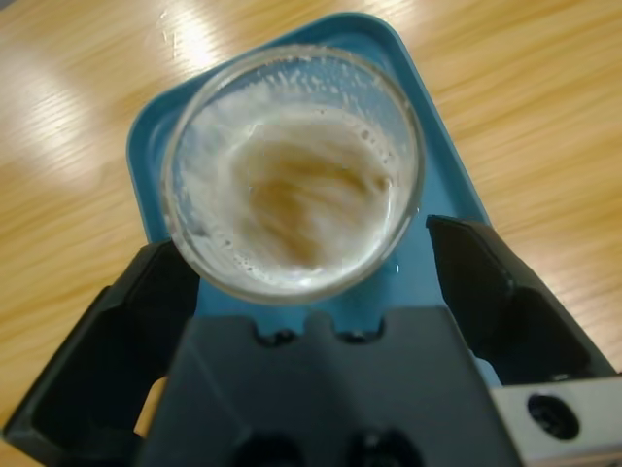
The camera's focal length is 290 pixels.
what is distance of pixel column 217, row 302 to the camera
Give it in inches. Round it. Write numbers in words. Seven inches.
I need to know: is pixel column 440, row 37 nearer the camera than pixel column 587, row 319 is? No.
I'm checking: pixel column 79, row 231 further than 13 inches from the camera? No.
Has pixel column 492, row 181 got more than 3.1 inches of space between it and the camera? Yes.
Looking at this photo, is pixel column 608, row 196 farther from the camera than pixel column 272, row 46? No.
Length of the straight line joining pixel column 217, row 302 and pixel column 79, row 231, in inches? Round it. Write numbers in words. Four inches.
